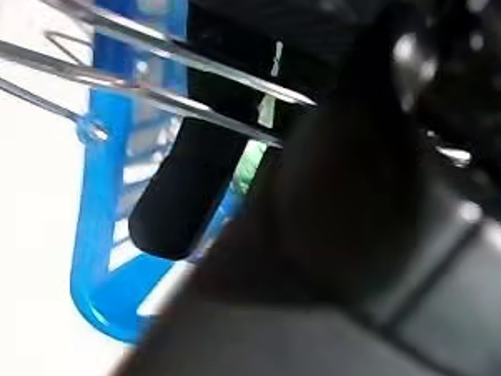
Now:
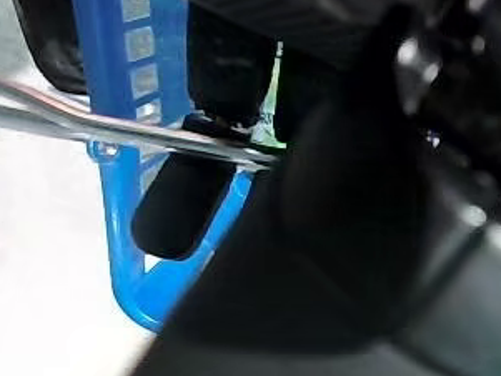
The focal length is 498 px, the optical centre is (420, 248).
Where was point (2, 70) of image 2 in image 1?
out of view
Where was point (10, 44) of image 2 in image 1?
out of view
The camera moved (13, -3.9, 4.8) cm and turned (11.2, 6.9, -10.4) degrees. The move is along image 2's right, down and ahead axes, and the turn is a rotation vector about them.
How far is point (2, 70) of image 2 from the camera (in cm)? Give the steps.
Match in image 1: out of view, so can't triangulate
Depth by eye ≈ 45.7 cm
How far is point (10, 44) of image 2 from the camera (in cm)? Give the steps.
Match in image 1: out of view, so can't triangulate
Depth by eye ≈ 44.9 cm
